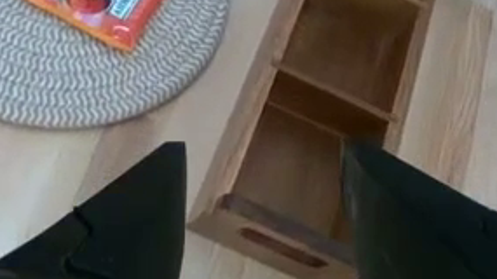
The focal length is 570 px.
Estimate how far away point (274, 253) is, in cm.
26.5
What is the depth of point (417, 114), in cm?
34.7
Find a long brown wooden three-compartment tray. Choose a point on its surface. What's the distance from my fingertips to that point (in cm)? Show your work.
Where the fingertips would meet: at (269, 169), depth ~ 11.0 cm
Long brown wooden three-compartment tray: at (288, 175), depth ~ 30.7 cm
Ahead = object depth - fingertip depth = 30.7 - 11.0 = 19.7 cm
Right of the fingertips ~ 2.9 cm
Down from the fingertips ~ 3.8 cm
Total distance = sqrt(ahead**2 + right**2 + down**2) = sqrt(19.7**2 + 2.9**2 + 3.8**2) = 20.3 cm
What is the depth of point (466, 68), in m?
0.369
